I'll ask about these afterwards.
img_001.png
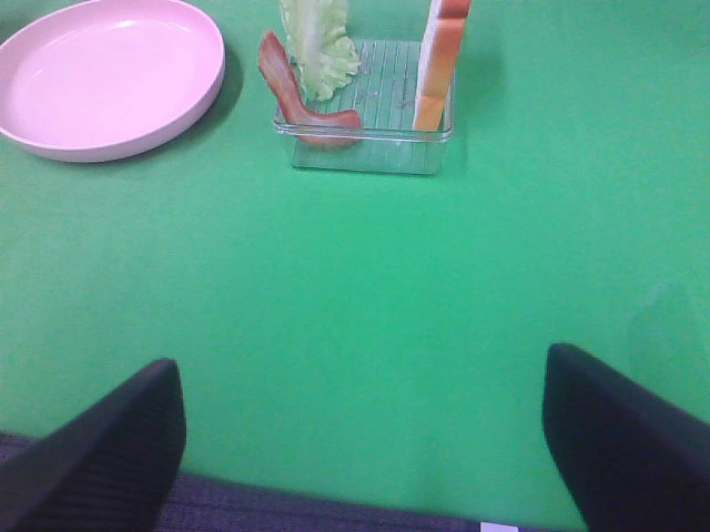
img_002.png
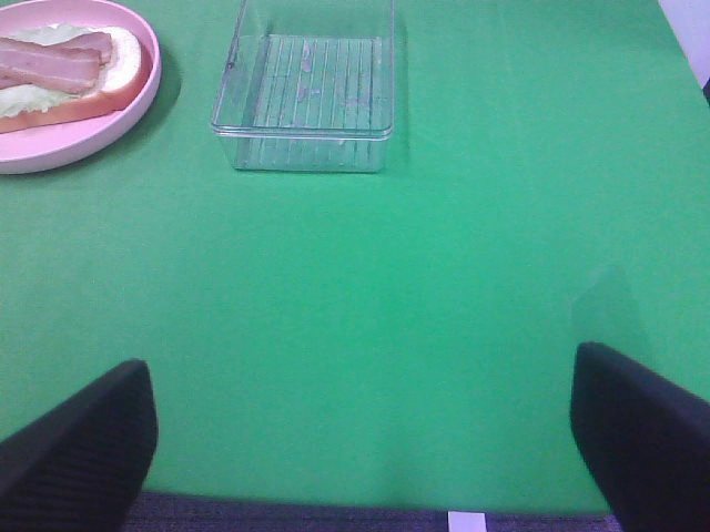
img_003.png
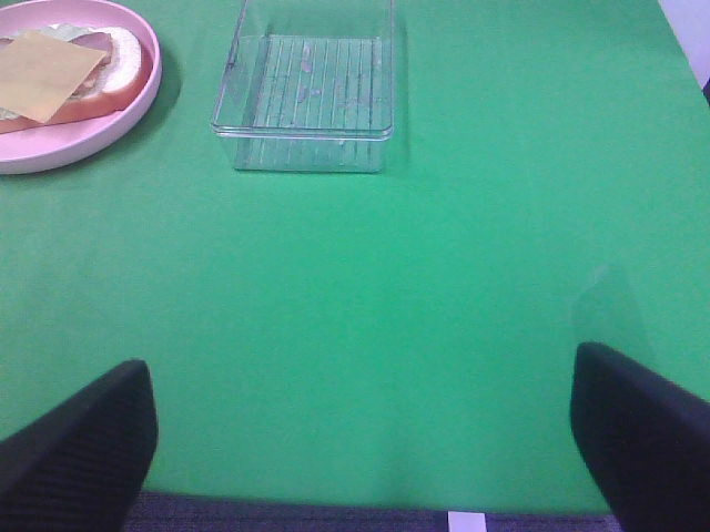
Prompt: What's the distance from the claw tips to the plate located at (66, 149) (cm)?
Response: 37.5

